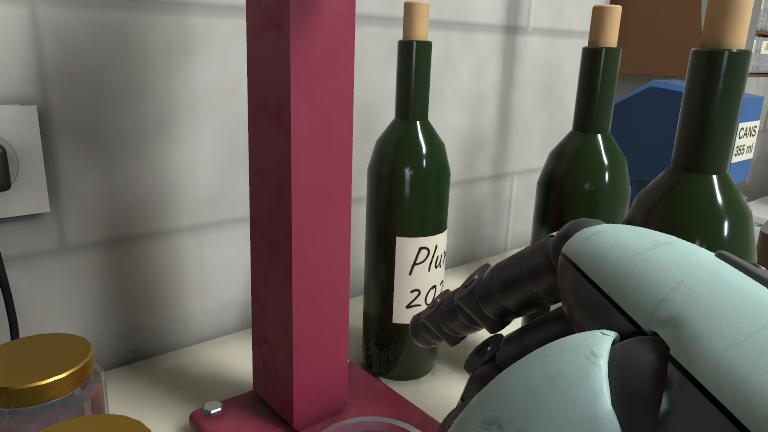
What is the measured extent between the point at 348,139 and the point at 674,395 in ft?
1.117

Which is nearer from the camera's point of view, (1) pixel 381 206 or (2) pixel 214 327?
(1) pixel 381 206

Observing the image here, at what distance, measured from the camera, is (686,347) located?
69 mm

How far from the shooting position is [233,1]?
1.758 ft

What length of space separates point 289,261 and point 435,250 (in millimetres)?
159

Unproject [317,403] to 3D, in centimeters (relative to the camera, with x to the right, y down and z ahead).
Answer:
(-4.9, 13.9, 43.4)

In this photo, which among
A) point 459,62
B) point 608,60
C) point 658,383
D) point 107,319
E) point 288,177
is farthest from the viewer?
point 459,62

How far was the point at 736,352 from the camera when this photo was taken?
2.49 inches

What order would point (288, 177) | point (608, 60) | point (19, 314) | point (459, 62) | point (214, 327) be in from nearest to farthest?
point (288, 177)
point (608, 60)
point (19, 314)
point (214, 327)
point (459, 62)

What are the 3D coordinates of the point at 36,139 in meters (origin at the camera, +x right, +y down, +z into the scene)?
(-0.267, -0.059, 0.451)

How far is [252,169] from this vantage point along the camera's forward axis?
0.413m

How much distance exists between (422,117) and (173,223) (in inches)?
9.96

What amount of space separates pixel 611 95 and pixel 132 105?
0.393 meters

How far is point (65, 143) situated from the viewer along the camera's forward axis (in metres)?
0.475

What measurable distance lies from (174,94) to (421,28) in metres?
0.226

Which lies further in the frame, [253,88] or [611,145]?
[611,145]

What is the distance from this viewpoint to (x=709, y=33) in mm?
305

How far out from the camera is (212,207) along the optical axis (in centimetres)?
57.1

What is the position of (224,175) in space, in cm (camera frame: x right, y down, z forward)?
(-15.5, -3.9, 57.1)

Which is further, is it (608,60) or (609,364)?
(608,60)

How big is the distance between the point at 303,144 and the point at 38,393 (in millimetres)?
209

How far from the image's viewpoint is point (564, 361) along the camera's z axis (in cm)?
7.6

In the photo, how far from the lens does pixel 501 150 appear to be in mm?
834
